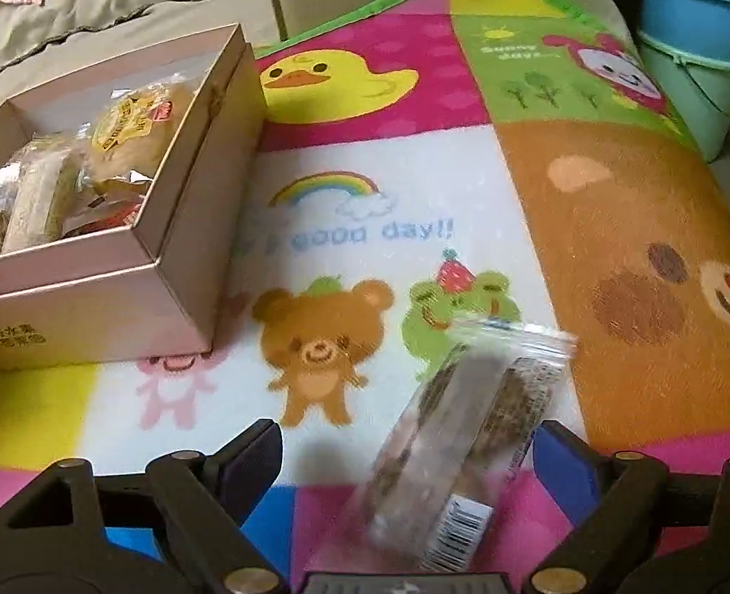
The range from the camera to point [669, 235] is 8.1 inches.
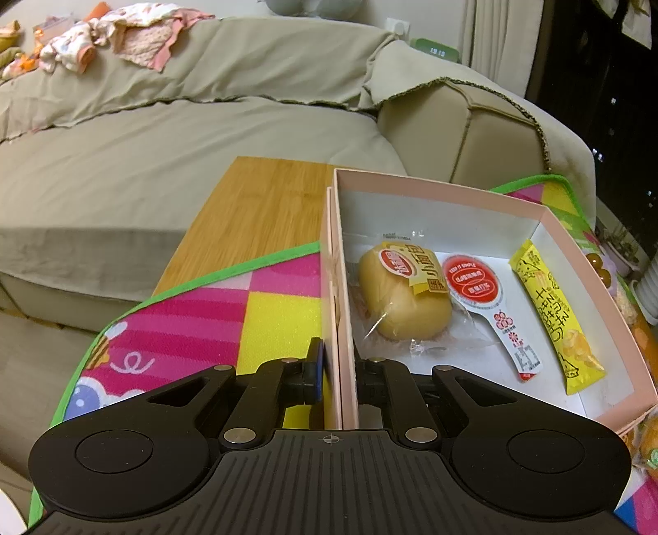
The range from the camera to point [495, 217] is 8.4 inches.
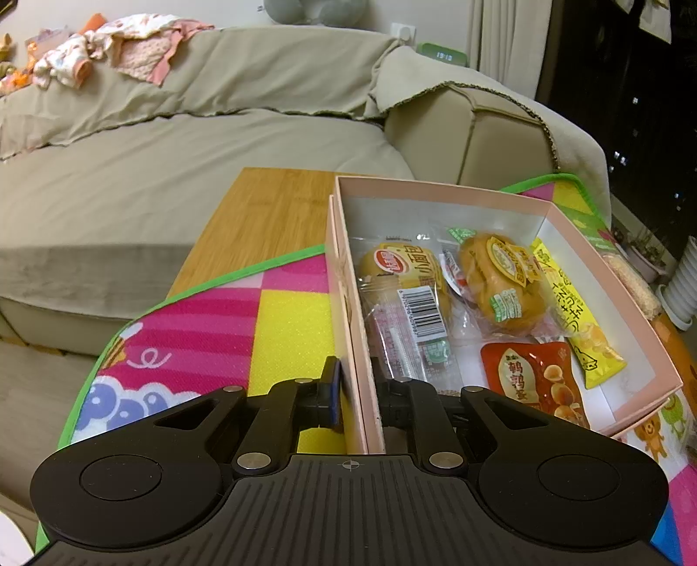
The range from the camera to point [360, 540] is 1.6 inches.
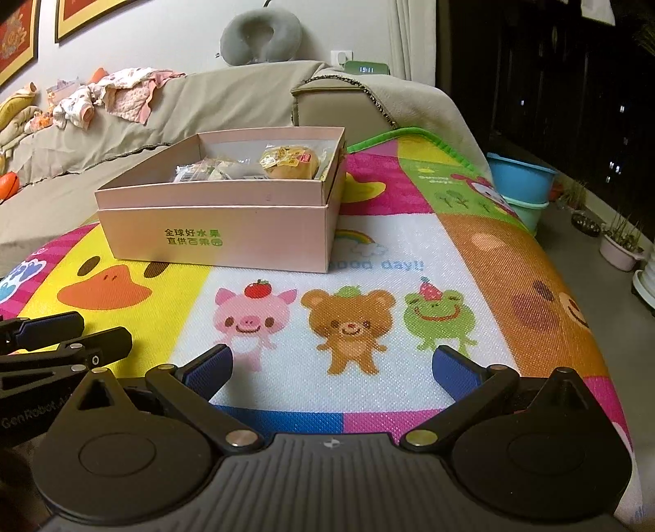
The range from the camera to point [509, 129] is 101.4 inches.
